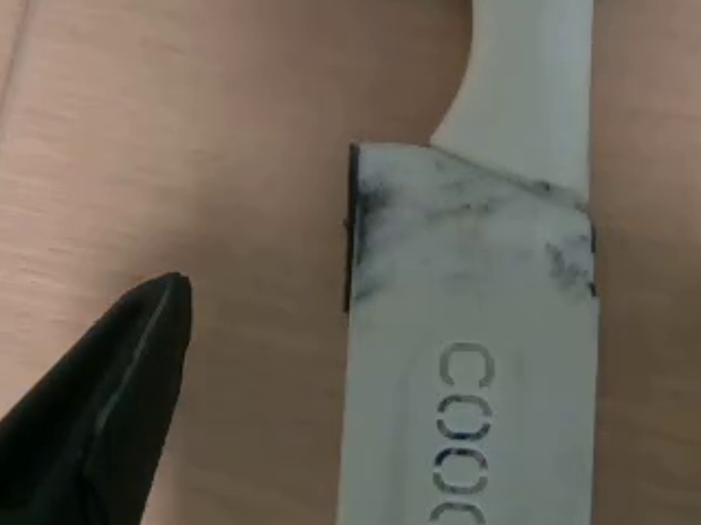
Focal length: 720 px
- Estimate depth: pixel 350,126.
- Pixel 350,126 sits about 0.153 m away.
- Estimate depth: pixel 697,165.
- Pixel 697,165 sits about 0.147 m away.
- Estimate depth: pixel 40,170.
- Pixel 40,170 sits about 0.156 m away.
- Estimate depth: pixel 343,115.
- Pixel 343,115 sits about 0.154 m away.
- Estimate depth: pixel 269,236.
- Pixel 269,236 sits about 0.150 m away.
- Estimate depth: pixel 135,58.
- Pixel 135,58 sits about 0.159 m away.
